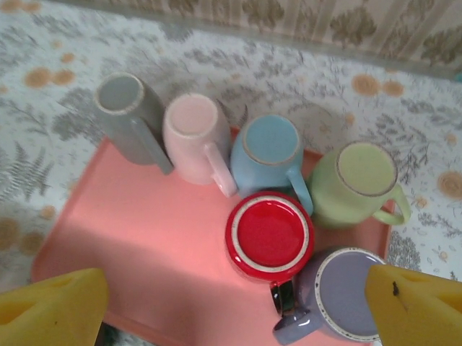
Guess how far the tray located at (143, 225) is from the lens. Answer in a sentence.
The camera is 13.5 in from the tray located at (143, 225).

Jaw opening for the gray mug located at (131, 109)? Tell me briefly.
Somewhere near 2.9 in.

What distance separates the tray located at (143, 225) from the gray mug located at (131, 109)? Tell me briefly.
About 5.6 in.

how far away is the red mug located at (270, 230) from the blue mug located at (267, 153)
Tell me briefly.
Straight line: 2.8 in.

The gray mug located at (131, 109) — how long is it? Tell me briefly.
close to 4.7 in

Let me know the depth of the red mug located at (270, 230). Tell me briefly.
Roughly 10.2 in.

